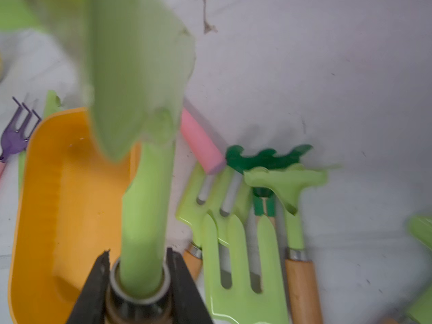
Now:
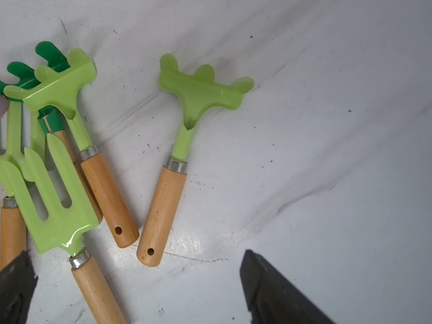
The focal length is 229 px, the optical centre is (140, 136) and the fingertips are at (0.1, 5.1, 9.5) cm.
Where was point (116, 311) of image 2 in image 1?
out of view
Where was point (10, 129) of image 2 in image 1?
[217, 188]
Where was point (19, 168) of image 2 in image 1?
[217, 226]
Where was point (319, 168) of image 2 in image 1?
out of view
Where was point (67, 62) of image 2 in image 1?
[298, 158]
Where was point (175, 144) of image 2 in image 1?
[415, 303]
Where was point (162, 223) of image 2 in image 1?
out of view
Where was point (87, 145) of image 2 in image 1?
[299, 247]
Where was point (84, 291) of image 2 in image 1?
out of view
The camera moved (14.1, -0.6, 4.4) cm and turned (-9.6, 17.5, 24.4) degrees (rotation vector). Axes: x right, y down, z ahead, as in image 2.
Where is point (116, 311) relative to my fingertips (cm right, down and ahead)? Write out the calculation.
Match in image 1: out of view, so can't triangulate
Depth by eye ≈ 21.1 cm
Right of the camera ≈ -2.1 cm
Down from the camera ≈ 15.1 cm
Offset = (right, down, depth) − fingertips = (-2.1, 15.1, 21.1) − (0.1, 5.1, 9.5) = (-2.2, 10.0, 11.6) cm
Between the fingers? no
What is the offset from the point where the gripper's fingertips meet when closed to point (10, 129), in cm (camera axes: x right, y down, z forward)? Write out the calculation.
Match in image 1: (217, 188)
Lens distortion: small
Corrected for the turn = (217, 188) rotated by (9.6, -17.5, -24.4) degrees = (151, 128)
Disparity in x = 151 − 10 = 141 px
Pixels from centre = 151 − 140 = 11 px
Depth = (focal length × move right − pixels from centre × move ahead) / disparity = (229 × 14.1 − 11 × 4.4) / 141 = (3228.9 − 48.4) / 141 = 3180.5 / 141 = 22.6 cm
Right of the camera = (x − centre x) × depth / focal length = (10 − 140) × 22.6 / 229 = -12.8 cm
Down from the camera = (y − centre y) × depth / focal length = (129 − 136) × 22.6 / 229 = -0.7 cm
Offset = (right, down, depth) − fingertips = (-12.8, -0.7, 22.6) − (0.1, 5.1, 9.5) = (-12.9, -5.8, 13.1) cm
Between the fingers? no
